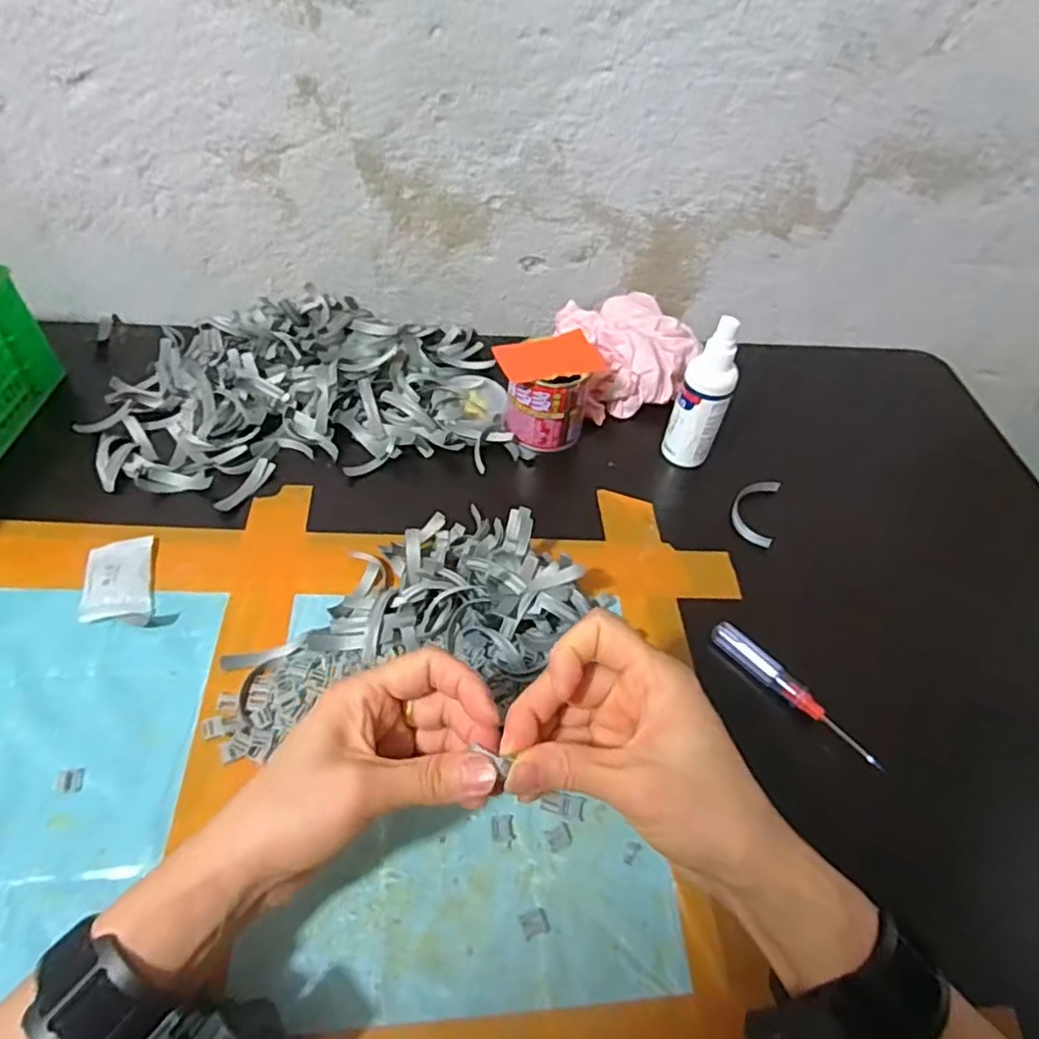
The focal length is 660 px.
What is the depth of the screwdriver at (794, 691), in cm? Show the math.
Opposite edges: (711, 631), (883, 768)
True size across the view ≈ 14.0 cm
Size in the image = √((883 - 711)² + (768 - 631)²) = 220 px
Distance = focal length · true size / size in the image = 660 · 14.0 / 220 = 42.0 cm
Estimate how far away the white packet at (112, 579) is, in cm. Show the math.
Opposite edges: (138, 537), (138, 624)
True size across the view ≈ 5.8 cm
Size in the image = 624 - 537 = 87 px
Distance = focal length · true size / size in the image = 660 · 5.8 / 87 = 44.0 cm
